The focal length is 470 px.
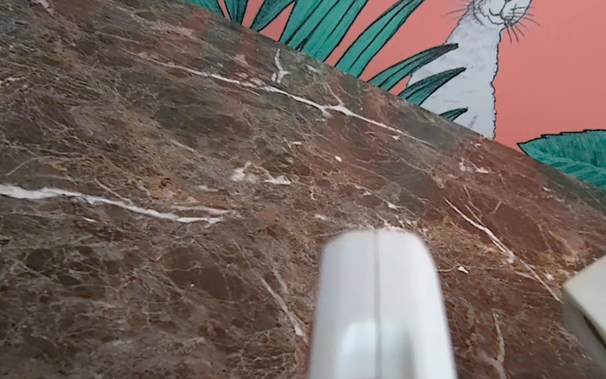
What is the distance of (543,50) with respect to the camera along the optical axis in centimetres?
55.2

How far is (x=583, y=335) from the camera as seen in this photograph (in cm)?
14.7

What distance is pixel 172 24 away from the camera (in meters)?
0.479

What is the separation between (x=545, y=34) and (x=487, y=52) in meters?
0.070

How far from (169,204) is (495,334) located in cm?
23.2

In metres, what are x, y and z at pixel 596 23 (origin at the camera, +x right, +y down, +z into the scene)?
(0.346, -0.181, 0.529)

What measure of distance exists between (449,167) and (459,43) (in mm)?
168

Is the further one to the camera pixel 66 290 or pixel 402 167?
pixel 402 167

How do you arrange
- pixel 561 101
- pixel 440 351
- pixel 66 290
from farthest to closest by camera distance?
pixel 561 101 → pixel 66 290 → pixel 440 351

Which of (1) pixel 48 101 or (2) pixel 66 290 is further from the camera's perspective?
(1) pixel 48 101

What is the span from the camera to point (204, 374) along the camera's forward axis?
0.226m

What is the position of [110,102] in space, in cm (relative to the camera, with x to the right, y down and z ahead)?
(-12.7, -5.3, 36.0)

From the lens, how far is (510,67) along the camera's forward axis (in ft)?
1.857

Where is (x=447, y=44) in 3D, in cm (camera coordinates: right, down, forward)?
(17.4, -15.8, 56.1)

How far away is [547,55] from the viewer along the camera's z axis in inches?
21.79

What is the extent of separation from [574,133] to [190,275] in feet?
1.809

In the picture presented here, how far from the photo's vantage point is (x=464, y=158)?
49.9 centimetres

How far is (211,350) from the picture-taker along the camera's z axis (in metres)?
0.237

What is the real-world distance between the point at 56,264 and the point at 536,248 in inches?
14.82

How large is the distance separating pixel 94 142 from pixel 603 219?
0.529 meters

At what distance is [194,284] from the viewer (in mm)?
265

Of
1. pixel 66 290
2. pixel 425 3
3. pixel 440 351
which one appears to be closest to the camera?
pixel 440 351

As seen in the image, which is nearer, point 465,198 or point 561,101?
point 465,198
